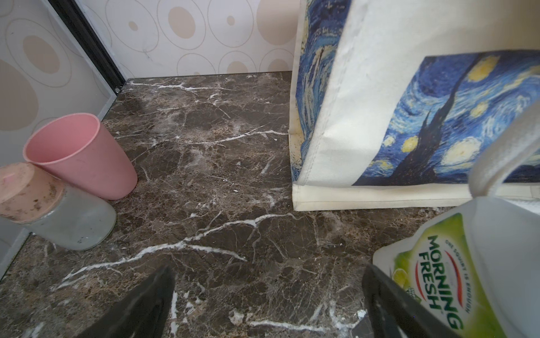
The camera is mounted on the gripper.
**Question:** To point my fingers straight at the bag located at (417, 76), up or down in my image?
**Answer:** up

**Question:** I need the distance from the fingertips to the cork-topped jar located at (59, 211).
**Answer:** approx. 25.2 centimetres

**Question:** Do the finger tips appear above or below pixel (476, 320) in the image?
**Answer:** above

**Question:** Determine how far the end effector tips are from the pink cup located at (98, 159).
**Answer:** approx. 25.5 centimetres

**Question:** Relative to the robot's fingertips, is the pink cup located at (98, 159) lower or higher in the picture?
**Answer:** higher

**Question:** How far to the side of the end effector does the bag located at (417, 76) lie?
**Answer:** right: 10.1 centimetres

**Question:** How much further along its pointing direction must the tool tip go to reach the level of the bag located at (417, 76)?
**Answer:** approx. 7.7 centimetres

